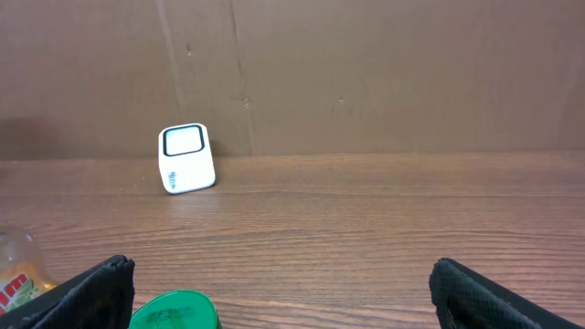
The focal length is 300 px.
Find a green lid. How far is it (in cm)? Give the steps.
Position in the image: (181, 310)
Edges: (138, 309), (215, 309)
Size in the image = 215 - 138 = 77 px
Real size ≈ 5.6 cm
Depth = focal length × real size / size in the image = 300 × 5.6 / 77 = 21.8 cm
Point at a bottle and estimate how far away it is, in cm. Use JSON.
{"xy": [27, 281], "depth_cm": 22.8}
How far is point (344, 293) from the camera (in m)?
0.31
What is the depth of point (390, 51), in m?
0.53
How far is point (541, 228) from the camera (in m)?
0.38
